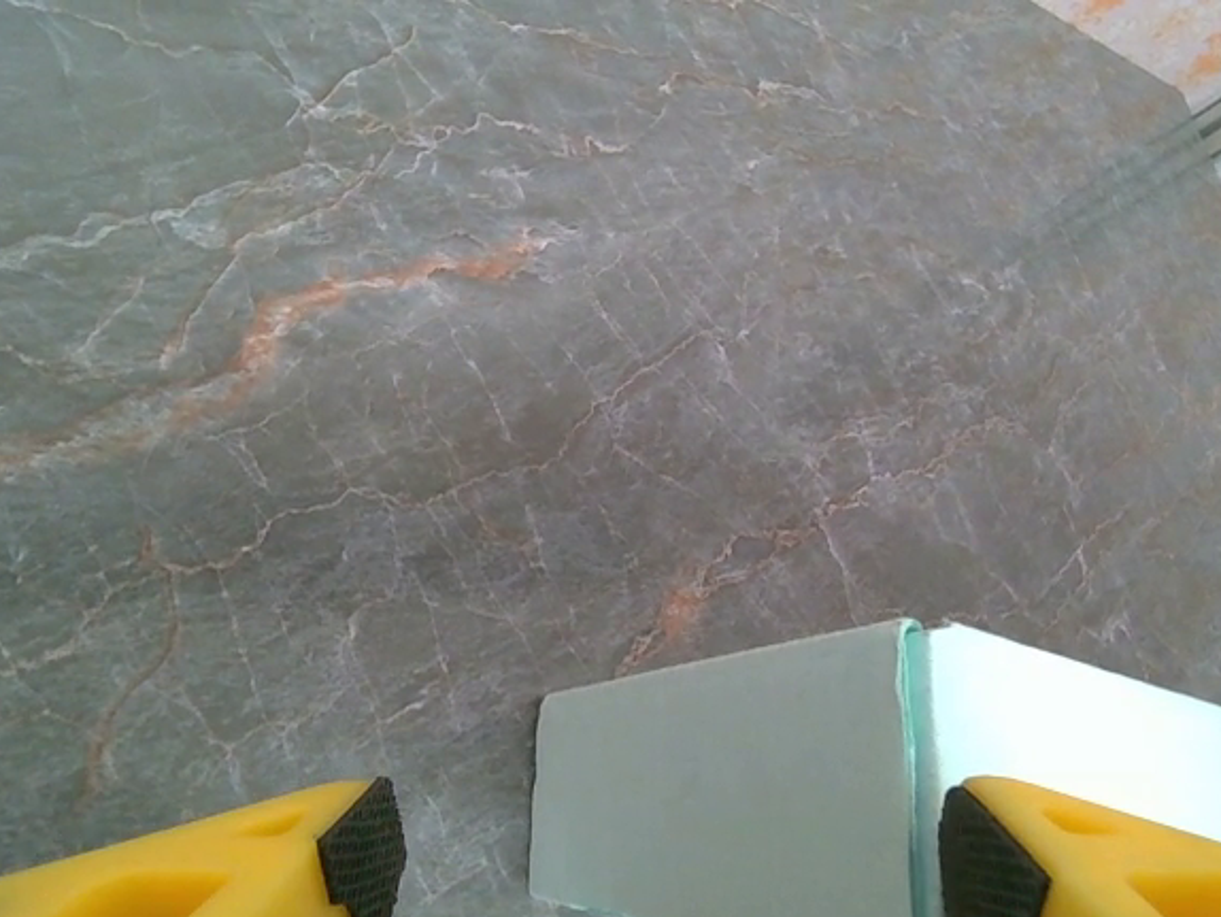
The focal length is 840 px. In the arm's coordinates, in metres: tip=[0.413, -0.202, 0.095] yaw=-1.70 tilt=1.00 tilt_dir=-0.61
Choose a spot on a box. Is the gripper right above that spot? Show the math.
Box: pixel (730, 786)
Going straight down, the gripper lands at: (412, 840)
Offset right in the picture ≈ 0.026 m
Offset up in the picture ≈ 0.006 m
Picture right, in the arm's axes = (cos(yaw), sin(yaw)) = (cos(-1.70), sin(-1.70)) = (-0.129, -0.992)
Picture up, in the arm's axes = (-sin(yaw), cos(yaw)) = (0.992, -0.129)
Move = offset right × picture right + offset up × picture up = 0.026 × (-0.129, -0.992) + 0.006 × (0.992, -0.129) = (0.003, -0.027) m
Target = tip + move = (0.413, -0.202) + (0.003, -0.027) = (0.416, -0.229) m
Length of the move = √(0.003² + (-0.027)²) = 0.027 m
Lined up (within 0.02 m)? 0.027 ≥ 0.02, so no
